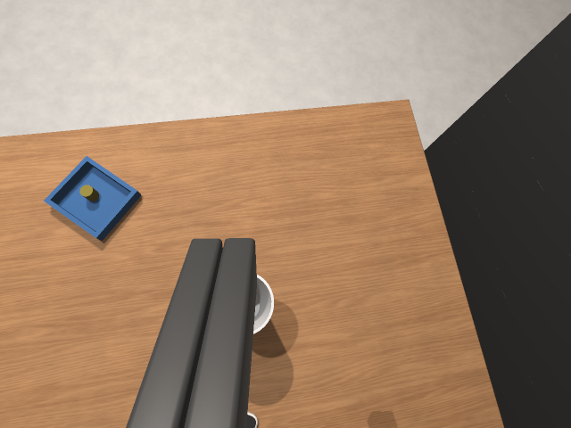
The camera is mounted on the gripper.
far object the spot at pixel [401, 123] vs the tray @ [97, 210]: spot at pixel [401, 123]
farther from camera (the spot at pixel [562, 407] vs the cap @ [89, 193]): spot at pixel [562, 407]
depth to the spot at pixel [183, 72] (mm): 1346
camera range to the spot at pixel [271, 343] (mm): 495
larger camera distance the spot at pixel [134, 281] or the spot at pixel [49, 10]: spot at pixel [49, 10]
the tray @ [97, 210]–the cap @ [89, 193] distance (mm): 31
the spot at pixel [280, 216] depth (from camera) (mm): 548
